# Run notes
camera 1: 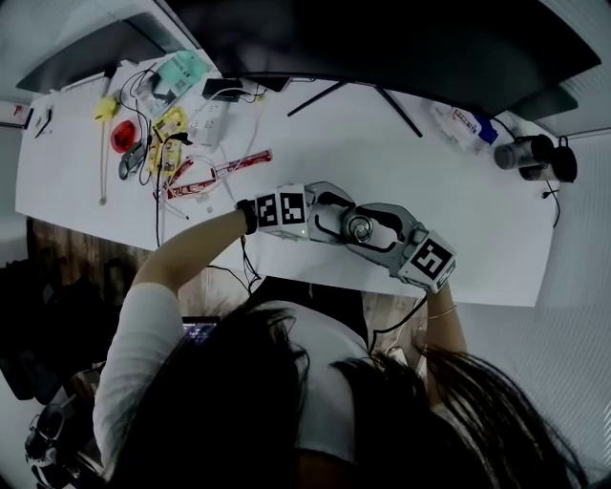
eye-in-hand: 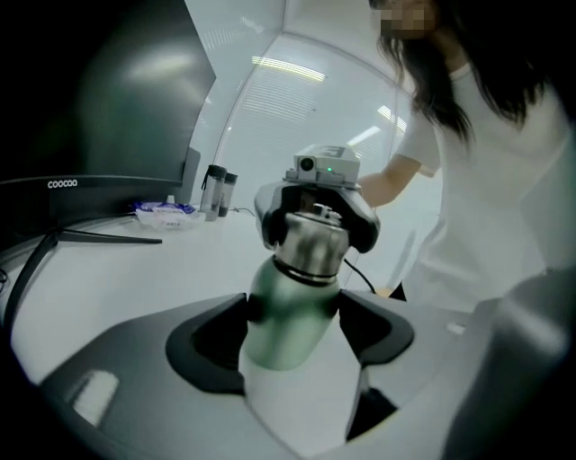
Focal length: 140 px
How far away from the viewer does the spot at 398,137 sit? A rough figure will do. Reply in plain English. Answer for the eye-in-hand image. Seen from the camera, the spot at 398,137 lies at a depth of 77 centimetres.
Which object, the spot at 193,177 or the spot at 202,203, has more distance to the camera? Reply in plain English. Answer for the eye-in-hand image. Ranking the spot at 193,177 and the spot at 202,203 by depth, the farther comes out as the spot at 193,177.
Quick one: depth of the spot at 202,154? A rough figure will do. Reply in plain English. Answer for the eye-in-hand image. Relative to the camera, the spot at 202,154 sits at a depth of 57 centimetres.
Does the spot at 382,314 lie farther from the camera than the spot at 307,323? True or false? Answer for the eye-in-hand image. false
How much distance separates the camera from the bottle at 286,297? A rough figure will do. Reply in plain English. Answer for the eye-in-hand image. Seen from the camera, the bottle at 286,297 lies at a depth of 9 centimetres.
